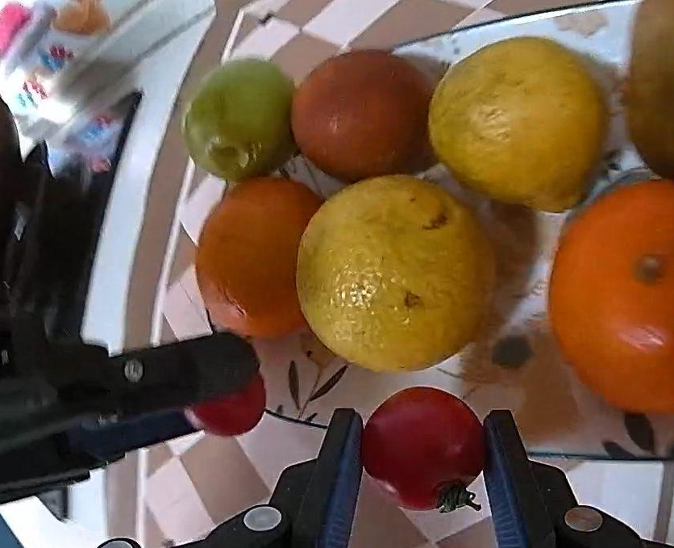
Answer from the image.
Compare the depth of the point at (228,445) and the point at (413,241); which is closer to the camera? Of the point at (228,445) and the point at (413,241), the camera is closer to the point at (413,241).
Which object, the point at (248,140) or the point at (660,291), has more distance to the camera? Seen from the camera, of the point at (248,140) and the point at (660,291) the further one is the point at (248,140).
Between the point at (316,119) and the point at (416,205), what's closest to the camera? Between the point at (316,119) and the point at (416,205), the one that comes first in depth is the point at (416,205).
